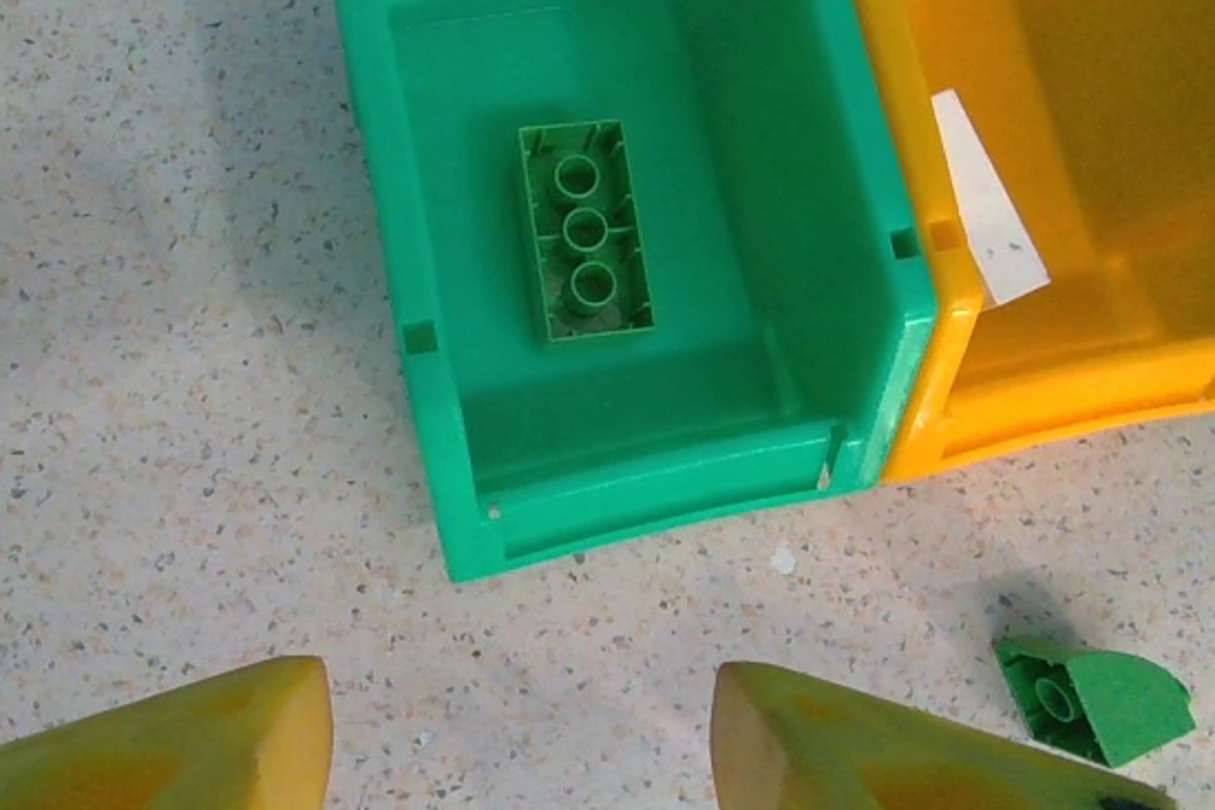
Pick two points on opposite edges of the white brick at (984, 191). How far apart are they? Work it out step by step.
Physical span ≈ 6.4 cm
Endpoints: (949, 88), (1021, 297)
Span in the image = √((1021 − 949)² + (297 − 88)²) = 221 px
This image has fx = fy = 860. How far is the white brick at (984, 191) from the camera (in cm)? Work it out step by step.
Distance from the camera = focal length × physical span / span in the image = 860 × 6.4 / 221 = 24.9 cm
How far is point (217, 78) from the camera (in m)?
0.27
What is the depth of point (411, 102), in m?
0.27
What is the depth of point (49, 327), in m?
0.25
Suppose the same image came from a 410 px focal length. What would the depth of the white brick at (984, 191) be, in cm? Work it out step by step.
Distance from the camera = focal length × physical span / span in the image = 410 × 6.4 / 221 = 11.9 cm
